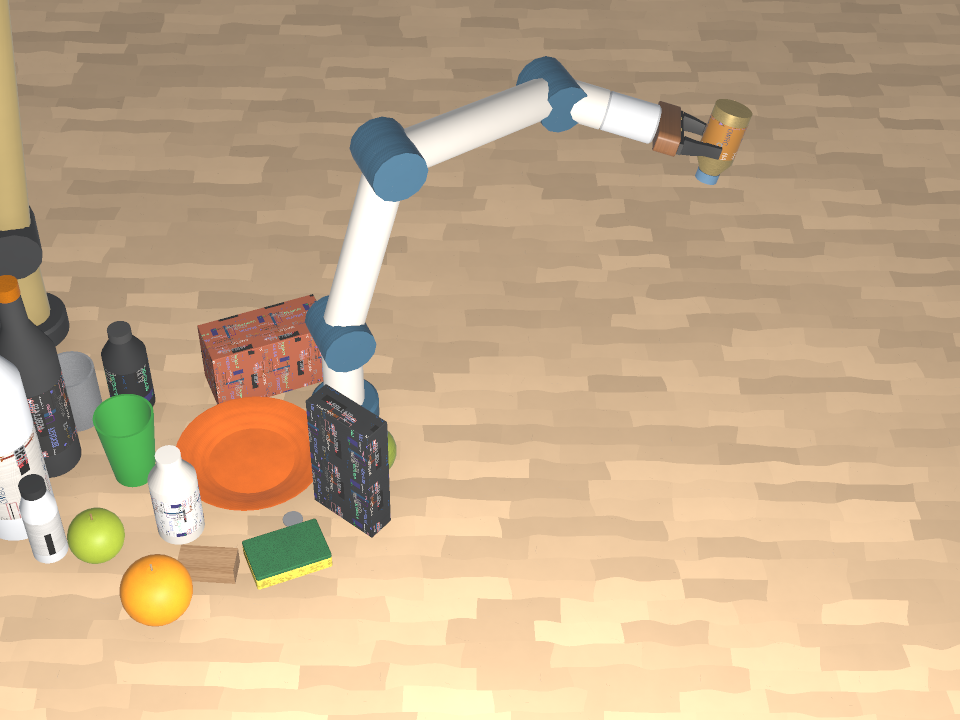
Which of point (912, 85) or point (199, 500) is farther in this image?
point (912, 85)

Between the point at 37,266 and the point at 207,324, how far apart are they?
234mm

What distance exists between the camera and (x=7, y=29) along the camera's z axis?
1.797m

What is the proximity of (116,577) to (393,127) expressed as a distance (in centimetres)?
63.3

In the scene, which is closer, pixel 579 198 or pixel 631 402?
pixel 631 402

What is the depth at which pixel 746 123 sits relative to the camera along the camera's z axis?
6.434 ft

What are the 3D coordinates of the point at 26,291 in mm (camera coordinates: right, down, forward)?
(-605, -91, 2056)

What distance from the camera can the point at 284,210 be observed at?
233.7 cm

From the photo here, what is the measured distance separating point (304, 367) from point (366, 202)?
1.132ft

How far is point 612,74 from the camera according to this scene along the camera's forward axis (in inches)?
102.35

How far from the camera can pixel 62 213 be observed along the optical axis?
232.3 centimetres

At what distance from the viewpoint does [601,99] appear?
6.439ft

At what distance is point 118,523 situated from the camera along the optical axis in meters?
1.851

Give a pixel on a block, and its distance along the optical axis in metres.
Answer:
(210, 563), 1.838 metres

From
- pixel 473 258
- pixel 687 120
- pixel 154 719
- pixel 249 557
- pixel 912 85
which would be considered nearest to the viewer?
pixel 154 719

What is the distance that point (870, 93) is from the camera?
101.37 inches

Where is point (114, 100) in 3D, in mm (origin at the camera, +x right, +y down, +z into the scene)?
(-598, -425, 2524)

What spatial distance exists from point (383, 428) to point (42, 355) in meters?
0.419
